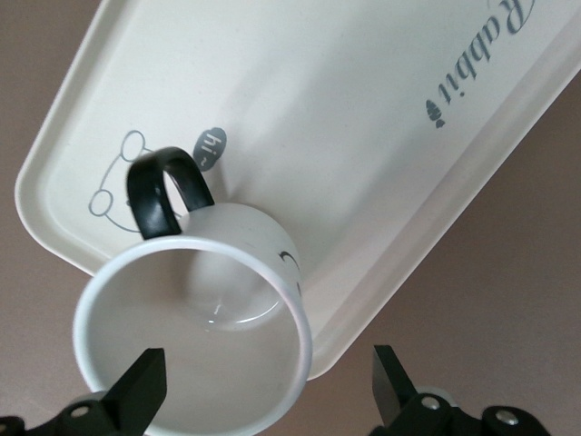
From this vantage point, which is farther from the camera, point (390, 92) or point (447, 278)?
point (447, 278)

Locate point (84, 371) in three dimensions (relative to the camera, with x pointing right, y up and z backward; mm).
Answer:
(-86, -61, -143)

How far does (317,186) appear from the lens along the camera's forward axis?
0.209 m

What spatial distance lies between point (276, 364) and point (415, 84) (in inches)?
6.56

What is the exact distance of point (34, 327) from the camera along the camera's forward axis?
0.236 m

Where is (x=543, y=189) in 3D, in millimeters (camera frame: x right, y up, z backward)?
(151, 20, -211)

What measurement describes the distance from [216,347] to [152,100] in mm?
147

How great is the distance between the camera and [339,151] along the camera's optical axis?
8.05 inches

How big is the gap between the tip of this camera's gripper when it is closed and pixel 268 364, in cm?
1.7

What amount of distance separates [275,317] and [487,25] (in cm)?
20.3

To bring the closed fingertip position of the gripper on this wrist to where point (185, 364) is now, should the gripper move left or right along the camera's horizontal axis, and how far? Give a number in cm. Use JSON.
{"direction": "left", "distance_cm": 4.7}

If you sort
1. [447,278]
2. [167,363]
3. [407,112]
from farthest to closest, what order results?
[447,278] → [407,112] → [167,363]

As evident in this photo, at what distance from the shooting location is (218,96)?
0.651ft

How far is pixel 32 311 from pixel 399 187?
0.253m

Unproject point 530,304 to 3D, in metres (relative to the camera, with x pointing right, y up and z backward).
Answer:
(0.156, -0.054, -0.229)

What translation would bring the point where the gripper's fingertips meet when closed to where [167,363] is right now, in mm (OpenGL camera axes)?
(-54, -10, -14)

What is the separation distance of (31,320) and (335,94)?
0.807ft

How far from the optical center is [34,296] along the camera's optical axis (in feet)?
0.758

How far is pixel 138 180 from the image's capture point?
14.1 centimetres

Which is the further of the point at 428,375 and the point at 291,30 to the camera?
the point at 428,375

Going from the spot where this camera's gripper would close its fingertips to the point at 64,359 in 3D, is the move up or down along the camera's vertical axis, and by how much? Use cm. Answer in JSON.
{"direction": "down", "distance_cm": 3.3}

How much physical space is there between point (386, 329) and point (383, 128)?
12.9 cm

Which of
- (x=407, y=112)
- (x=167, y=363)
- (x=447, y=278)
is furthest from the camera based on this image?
(x=447, y=278)

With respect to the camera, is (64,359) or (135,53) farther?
(64,359)

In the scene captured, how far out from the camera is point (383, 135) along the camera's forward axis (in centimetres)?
20.2

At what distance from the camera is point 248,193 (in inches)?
8.30

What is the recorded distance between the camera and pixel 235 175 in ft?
0.684
